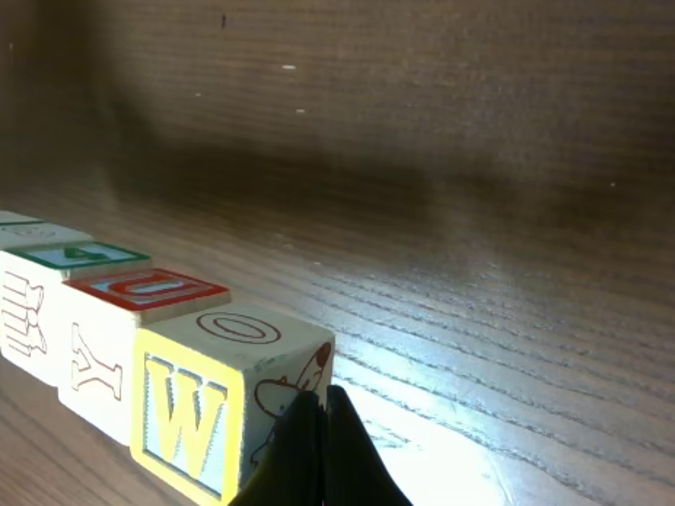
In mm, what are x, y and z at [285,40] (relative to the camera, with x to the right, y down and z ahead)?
(-20, -81, 179)

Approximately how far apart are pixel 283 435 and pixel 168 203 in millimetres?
157

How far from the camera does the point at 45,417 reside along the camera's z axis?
0.819 ft

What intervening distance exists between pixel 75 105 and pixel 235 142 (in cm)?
9.9

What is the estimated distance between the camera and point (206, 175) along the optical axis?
197 millimetres

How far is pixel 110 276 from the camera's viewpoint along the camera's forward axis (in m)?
0.122

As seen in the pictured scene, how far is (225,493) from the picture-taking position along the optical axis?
86 mm

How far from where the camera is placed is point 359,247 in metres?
0.173

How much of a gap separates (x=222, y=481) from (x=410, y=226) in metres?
0.105

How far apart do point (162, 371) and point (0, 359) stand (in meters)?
0.238

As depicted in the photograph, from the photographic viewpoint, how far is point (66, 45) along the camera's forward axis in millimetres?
225

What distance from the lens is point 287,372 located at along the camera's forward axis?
0.091 meters

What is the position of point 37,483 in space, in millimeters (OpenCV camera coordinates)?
(-172, 132, 257)

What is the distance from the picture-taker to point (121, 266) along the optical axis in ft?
0.417

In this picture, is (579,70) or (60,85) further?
(60,85)

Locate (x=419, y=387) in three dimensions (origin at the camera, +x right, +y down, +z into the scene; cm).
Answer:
(2.8, 4.7, 16.8)

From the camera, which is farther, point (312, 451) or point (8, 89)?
point (8, 89)

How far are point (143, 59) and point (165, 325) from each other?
0.515 feet

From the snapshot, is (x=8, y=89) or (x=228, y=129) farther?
(x=8, y=89)

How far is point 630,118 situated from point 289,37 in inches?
4.62

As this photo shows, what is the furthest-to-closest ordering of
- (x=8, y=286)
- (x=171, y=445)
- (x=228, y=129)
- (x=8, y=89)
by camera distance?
(x=8, y=89) > (x=228, y=129) > (x=8, y=286) > (x=171, y=445)

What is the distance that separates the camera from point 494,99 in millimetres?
152

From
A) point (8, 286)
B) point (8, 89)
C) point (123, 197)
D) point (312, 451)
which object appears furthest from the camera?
point (8, 89)
